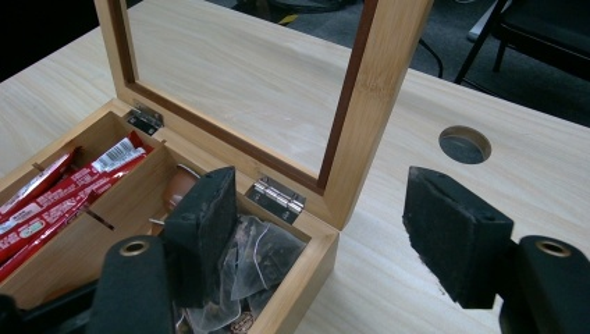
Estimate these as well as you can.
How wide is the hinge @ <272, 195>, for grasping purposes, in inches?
~0.7 in
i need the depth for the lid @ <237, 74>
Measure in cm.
~20.7 cm
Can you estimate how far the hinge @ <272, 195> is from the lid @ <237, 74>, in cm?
~8.6 cm
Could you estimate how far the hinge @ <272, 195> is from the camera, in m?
~0.200 m
